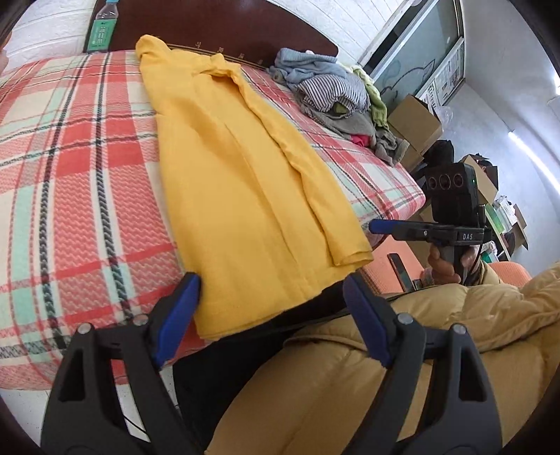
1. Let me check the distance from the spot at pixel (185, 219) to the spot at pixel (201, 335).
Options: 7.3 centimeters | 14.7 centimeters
7.3 centimeters
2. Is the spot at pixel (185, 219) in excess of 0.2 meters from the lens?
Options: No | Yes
No
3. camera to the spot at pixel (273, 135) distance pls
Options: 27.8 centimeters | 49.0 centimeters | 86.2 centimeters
27.8 centimeters
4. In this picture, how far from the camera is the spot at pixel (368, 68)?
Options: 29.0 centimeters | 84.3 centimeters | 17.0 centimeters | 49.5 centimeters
84.3 centimeters
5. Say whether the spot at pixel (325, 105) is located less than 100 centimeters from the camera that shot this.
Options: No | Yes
Yes
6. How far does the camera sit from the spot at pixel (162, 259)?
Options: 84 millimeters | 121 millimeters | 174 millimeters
121 millimeters
